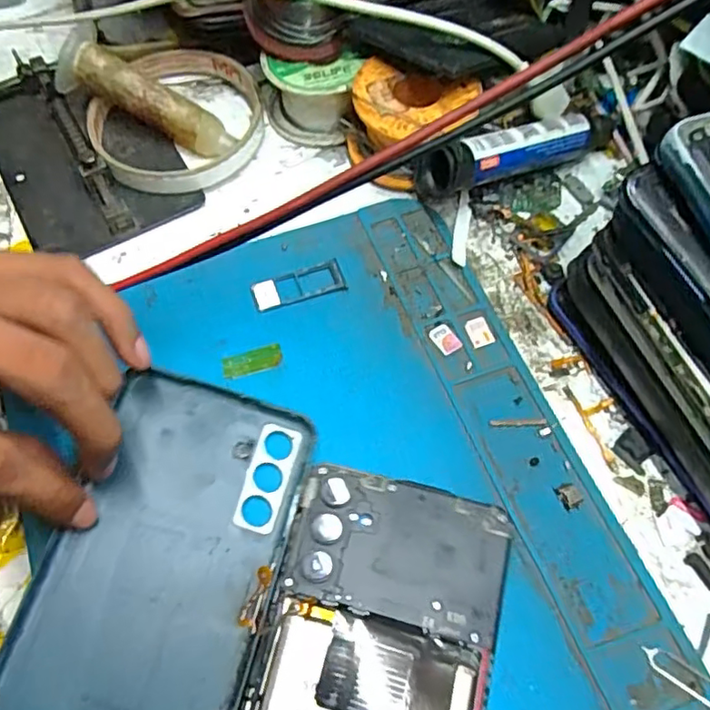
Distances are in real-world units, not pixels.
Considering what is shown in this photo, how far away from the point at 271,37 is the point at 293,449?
0.19 m

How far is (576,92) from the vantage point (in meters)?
0.31

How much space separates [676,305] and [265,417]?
5.41 inches

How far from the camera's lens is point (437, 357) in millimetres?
244

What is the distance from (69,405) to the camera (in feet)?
0.51

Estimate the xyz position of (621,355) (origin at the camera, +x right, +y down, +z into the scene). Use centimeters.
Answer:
(9.5, 0.3, 23.3)

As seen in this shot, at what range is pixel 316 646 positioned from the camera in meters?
0.18

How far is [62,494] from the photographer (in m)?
0.17

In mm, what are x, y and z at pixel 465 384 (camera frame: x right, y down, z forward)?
(41, 14, 238)

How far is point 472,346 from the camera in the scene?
0.811 feet

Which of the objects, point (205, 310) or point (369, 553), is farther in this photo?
point (205, 310)

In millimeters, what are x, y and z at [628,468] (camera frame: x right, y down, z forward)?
(97, 44, 226)

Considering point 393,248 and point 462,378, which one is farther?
point 393,248

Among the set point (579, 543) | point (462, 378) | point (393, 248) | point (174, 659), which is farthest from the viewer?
point (393, 248)

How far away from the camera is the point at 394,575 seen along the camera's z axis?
0.629 ft

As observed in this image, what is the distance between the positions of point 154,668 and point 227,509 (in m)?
0.06

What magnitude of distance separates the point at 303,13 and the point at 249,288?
12.0cm

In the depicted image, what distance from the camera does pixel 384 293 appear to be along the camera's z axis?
0.26m

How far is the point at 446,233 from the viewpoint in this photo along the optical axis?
275 mm

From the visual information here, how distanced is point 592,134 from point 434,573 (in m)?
0.21

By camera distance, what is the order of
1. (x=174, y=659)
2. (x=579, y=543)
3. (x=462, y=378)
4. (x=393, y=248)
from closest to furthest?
(x=174, y=659), (x=579, y=543), (x=462, y=378), (x=393, y=248)

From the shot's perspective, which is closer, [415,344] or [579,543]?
[579,543]

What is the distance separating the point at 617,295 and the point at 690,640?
116mm
